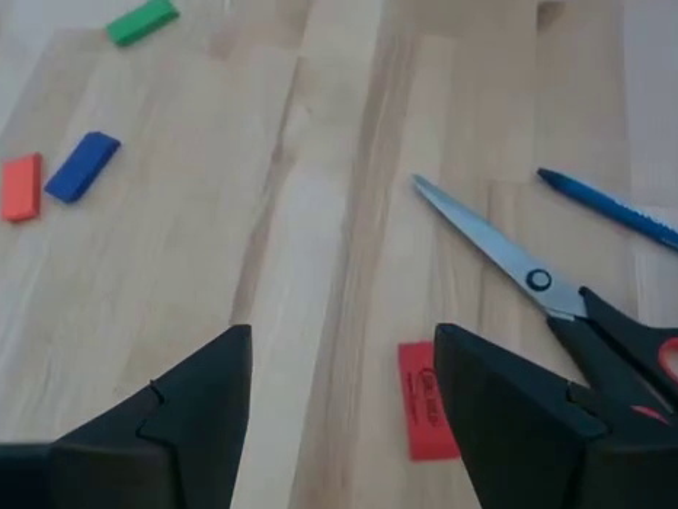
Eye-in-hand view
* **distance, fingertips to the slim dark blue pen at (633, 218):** 19.3 centimetres
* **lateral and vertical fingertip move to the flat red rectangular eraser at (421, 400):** 4.2 centimetres right, 7.1 centimetres down
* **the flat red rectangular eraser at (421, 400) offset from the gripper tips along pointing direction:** 7.7 centimetres
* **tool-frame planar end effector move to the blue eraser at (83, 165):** 14.2 centimetres left, 1.6 centimetres up
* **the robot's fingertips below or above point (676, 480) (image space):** above
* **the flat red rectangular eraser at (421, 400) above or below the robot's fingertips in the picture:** below
